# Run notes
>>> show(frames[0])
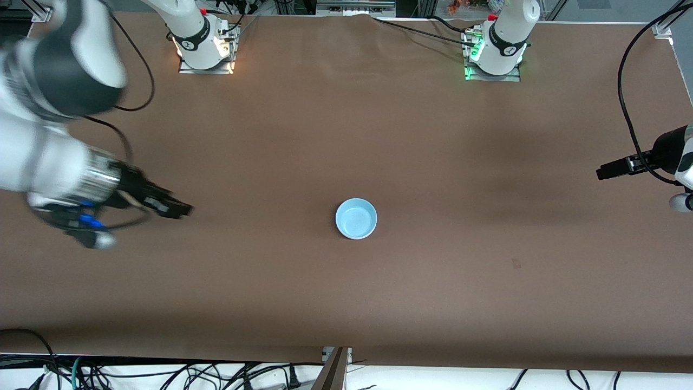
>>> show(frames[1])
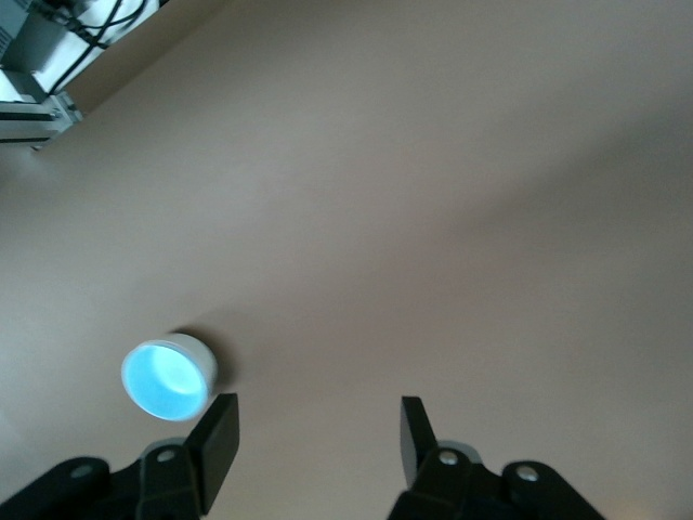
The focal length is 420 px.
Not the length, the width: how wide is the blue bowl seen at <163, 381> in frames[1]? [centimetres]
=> 12.8 centimetres.
